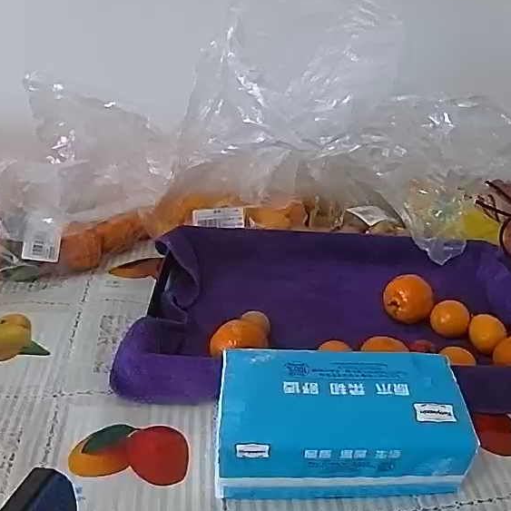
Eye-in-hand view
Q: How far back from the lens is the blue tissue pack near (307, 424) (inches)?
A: about 12.4in
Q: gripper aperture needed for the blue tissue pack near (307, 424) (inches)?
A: about 3.6in
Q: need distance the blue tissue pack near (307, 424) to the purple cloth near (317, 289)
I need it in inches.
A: about 9.2in
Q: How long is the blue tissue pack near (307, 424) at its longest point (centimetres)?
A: about 15.3cm
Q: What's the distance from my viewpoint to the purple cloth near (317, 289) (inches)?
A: about 20.9in
